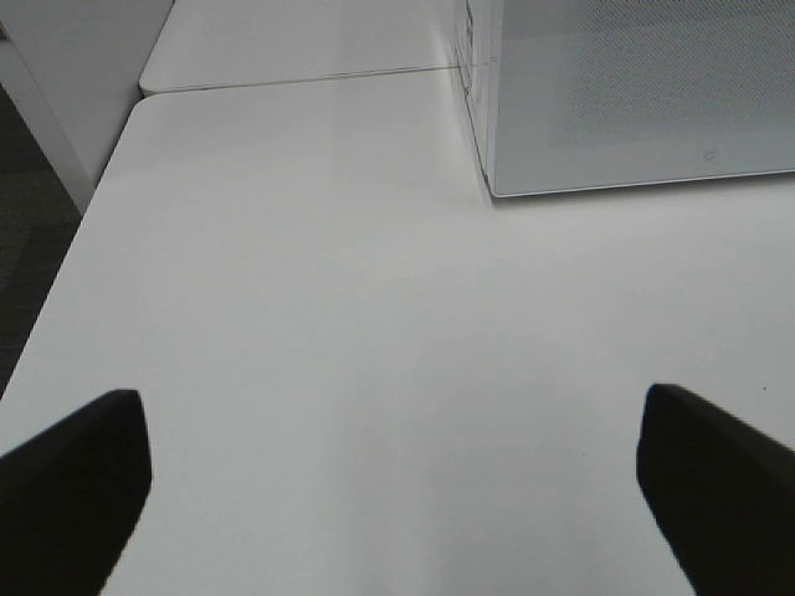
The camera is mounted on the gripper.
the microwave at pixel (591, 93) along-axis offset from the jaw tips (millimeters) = 361
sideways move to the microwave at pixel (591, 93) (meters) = 0.15 to the right
